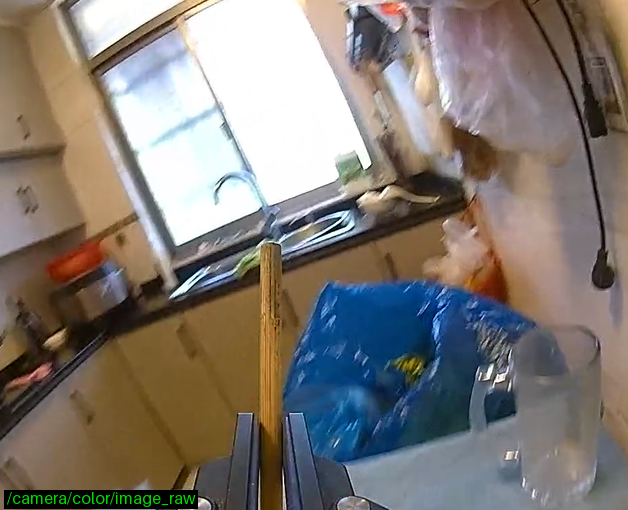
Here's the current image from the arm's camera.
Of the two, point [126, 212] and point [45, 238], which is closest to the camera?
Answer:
point [45, 238]
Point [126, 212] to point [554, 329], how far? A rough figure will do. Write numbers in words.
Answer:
two hundred two centimetres
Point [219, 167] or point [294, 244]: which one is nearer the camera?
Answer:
point [294, 244]
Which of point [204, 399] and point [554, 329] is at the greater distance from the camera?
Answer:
point [204, 399]
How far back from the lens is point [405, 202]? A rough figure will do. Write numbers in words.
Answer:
one hundred thirty-eight centimetres
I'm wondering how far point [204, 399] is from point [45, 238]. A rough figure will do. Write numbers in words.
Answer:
one hundred six centimetres
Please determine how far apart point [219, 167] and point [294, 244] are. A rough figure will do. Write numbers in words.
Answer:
seventy-four centimetres
